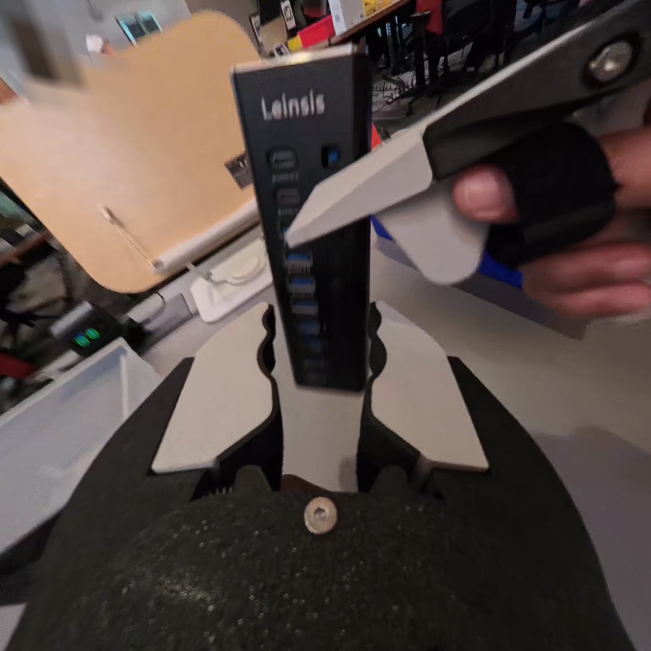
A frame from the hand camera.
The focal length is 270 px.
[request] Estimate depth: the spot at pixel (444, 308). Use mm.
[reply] 319
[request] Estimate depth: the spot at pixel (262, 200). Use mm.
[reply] 117
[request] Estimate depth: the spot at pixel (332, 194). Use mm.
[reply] 97
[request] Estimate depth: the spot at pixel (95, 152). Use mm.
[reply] 329
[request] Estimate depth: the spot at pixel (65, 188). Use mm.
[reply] 326
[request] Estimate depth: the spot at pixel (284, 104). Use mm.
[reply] 96
